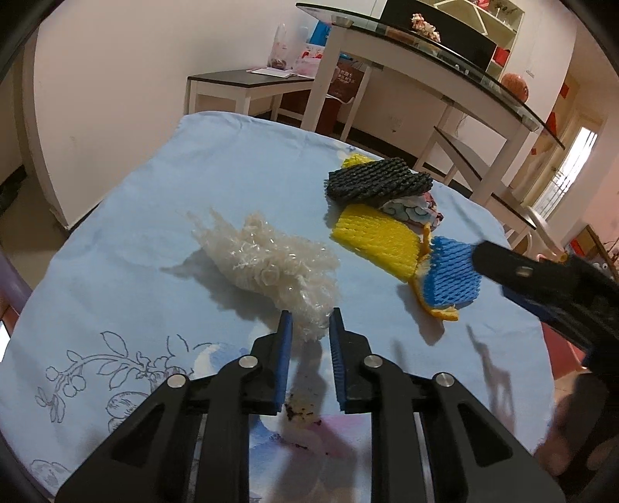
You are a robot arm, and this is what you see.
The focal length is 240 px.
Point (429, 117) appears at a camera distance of 139.7 centimetres.
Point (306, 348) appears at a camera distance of 13.1 centimetres.
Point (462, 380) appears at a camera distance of 13.6 centimetres.
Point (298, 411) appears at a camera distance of 10.5 centimetres.
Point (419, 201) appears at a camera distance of 22.3 centimetres.
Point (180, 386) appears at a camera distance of 6.2 centimetres.
